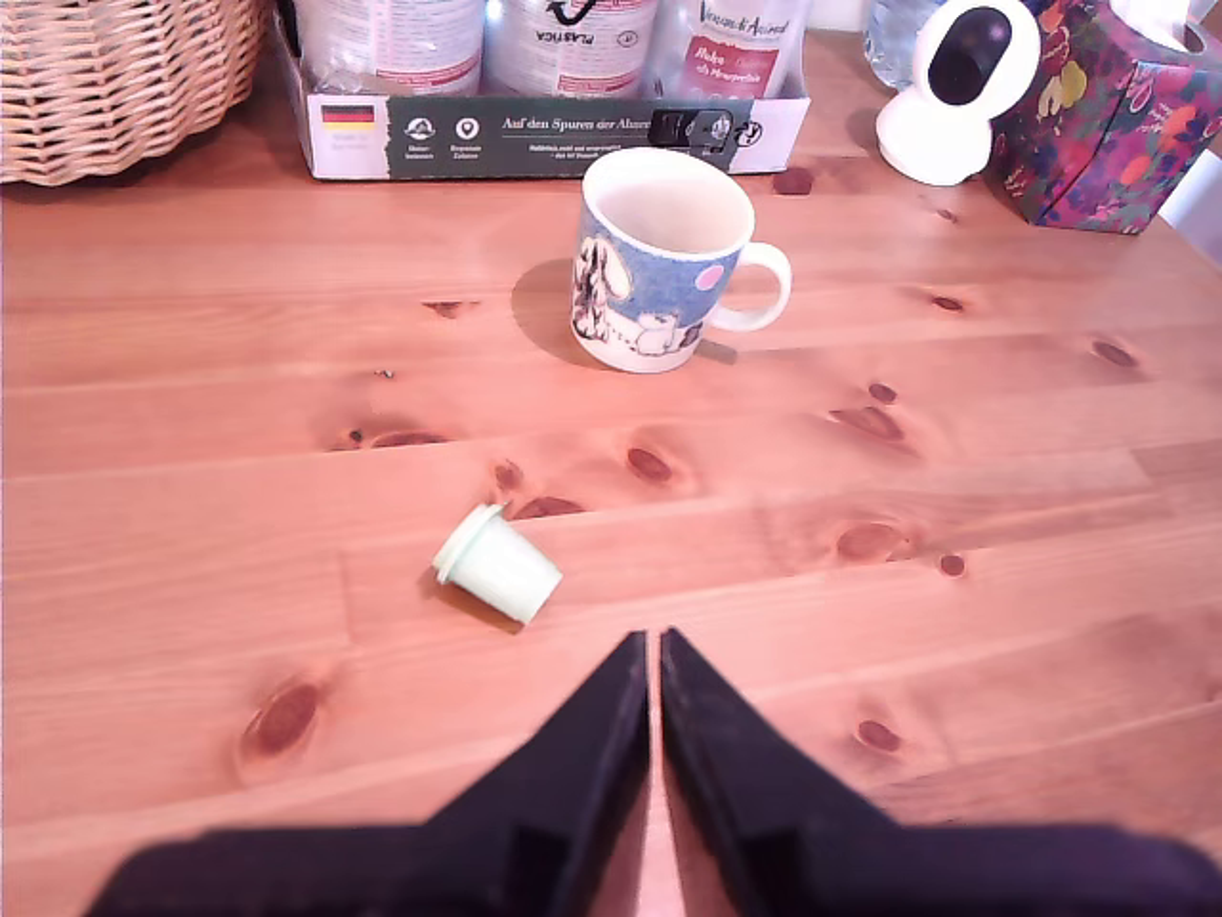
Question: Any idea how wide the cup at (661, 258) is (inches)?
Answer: 4.0

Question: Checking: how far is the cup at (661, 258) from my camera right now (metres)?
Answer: 0.381

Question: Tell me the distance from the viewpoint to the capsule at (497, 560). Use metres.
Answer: 0.330

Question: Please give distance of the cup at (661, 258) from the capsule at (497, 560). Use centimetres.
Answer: 15.2

